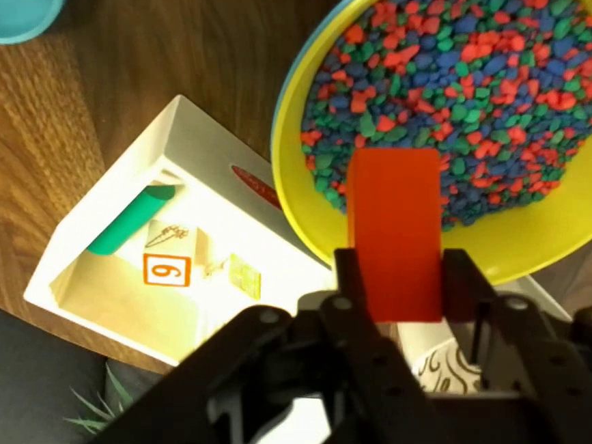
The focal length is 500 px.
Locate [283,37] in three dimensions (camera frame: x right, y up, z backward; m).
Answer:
(-0.006, 0.095, -0.259)

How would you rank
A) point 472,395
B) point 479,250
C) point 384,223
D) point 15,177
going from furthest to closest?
point 15,177 > point 479,250 > point 384,223 > point 472,395

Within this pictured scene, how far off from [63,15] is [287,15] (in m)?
0.109

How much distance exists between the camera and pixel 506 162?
25.4cm

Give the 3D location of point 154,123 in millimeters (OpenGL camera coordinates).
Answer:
(-78, 54, -278)

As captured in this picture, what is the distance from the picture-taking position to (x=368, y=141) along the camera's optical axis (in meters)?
0.236

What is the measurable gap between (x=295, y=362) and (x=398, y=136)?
5.48 inches

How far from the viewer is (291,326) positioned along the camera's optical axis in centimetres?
12.2

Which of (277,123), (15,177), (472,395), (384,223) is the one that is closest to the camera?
(472,395)

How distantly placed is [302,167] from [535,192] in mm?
131

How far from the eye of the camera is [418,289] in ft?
0.548

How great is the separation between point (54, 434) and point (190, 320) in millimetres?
1039

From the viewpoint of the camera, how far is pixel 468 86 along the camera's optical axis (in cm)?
22.0

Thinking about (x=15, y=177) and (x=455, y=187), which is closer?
(x=455, y=187)

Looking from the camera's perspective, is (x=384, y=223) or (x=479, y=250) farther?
(x=479, y=250)

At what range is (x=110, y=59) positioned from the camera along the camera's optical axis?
263mm

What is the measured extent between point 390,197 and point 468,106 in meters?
0.083

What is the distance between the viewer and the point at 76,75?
268 mm

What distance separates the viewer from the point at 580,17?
21.4 centimetres

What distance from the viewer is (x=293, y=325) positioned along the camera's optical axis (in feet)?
0.405

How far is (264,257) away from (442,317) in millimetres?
200

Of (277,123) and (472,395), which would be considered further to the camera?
(277,123)

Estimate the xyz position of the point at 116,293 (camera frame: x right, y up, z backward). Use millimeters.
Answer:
(-117, -47, -329)
